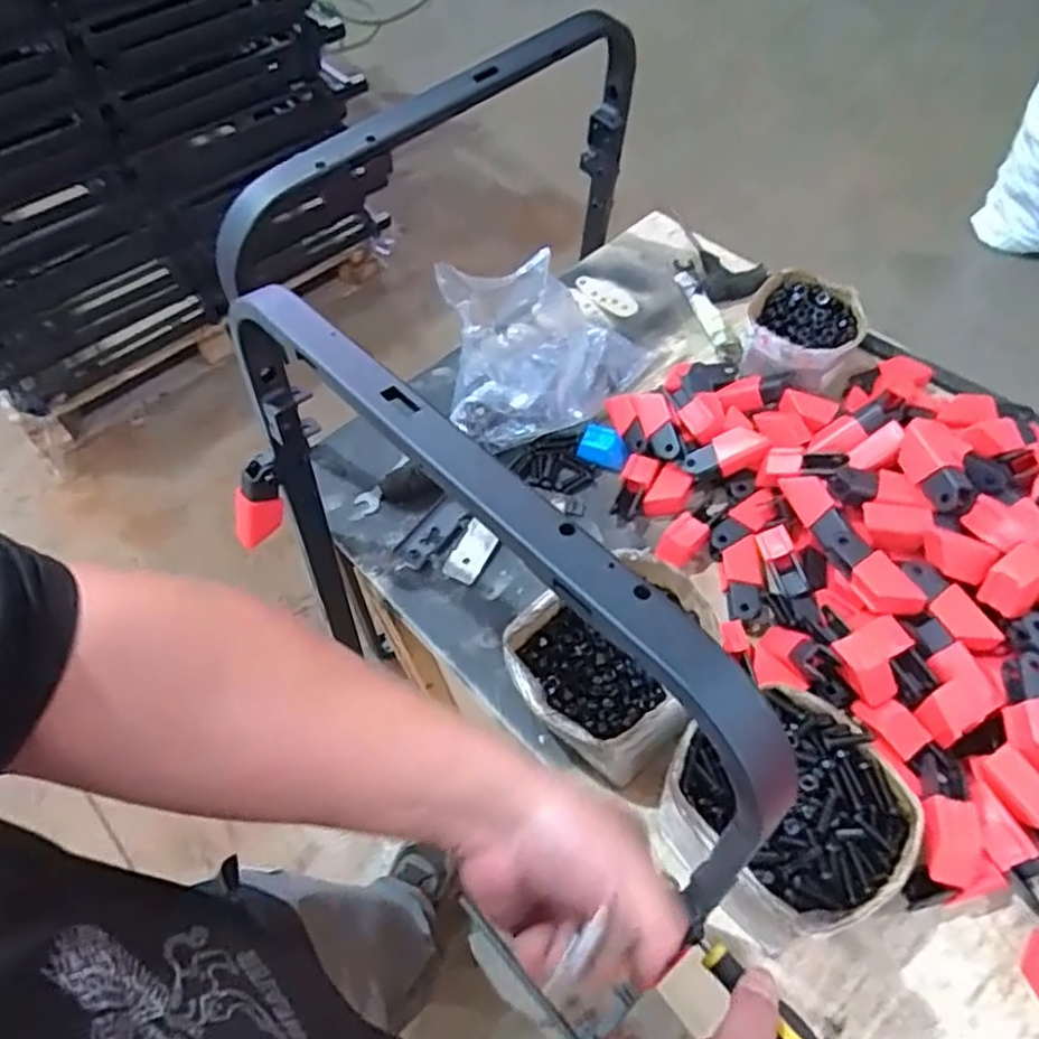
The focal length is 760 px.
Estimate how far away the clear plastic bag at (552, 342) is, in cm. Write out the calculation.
Edge pixels: (458, 356), (650, 355)
Physical size: about 20.9 cm
Size in the image = sqrt((650 - 458)^2 + (356 - 355)^2) = 192 px
Distance from the camera = focal length * physical size / size in the image = 760 * 20.9 / 192 = 82.7 cm
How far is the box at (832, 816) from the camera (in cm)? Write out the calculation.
Edge pixels: (687, 727), (898, 896)
Physical size: about 19.8 cm
Size in the image = sqrt((898 - 687)^2 + (896 - 727)^2) = 270 px
Distance from the camera = focal length * physical size / size in the image = 760 * 19.8 / 270 = 55.7 cm
